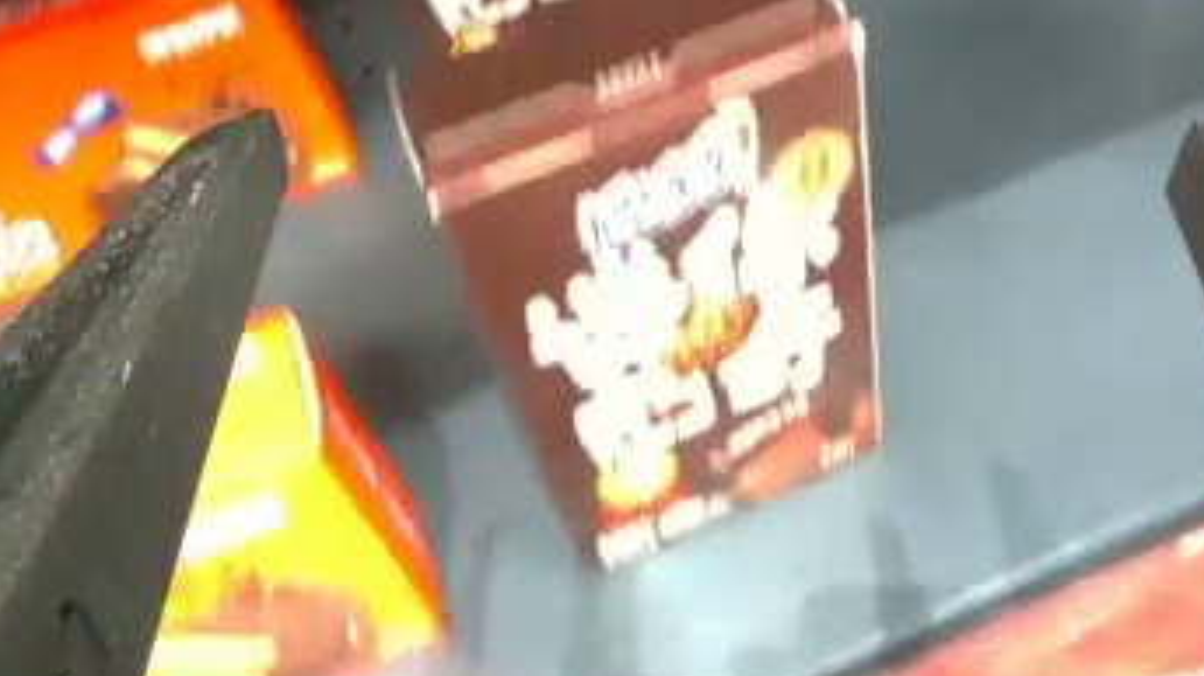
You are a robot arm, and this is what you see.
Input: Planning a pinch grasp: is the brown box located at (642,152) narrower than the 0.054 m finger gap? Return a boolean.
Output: False
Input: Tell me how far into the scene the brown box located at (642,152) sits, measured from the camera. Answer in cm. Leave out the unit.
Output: 21.5
